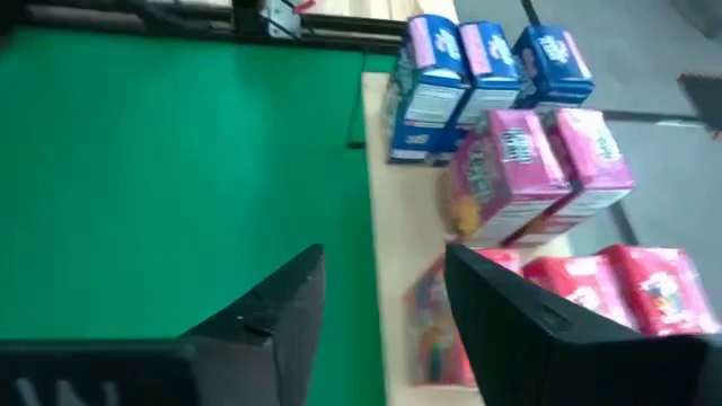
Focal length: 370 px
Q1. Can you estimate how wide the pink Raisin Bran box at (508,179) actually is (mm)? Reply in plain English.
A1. Looks like 97 mm.

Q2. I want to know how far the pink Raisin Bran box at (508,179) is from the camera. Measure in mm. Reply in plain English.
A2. 242 mm.

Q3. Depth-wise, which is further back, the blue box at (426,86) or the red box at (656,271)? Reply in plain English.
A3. The blue box is further.

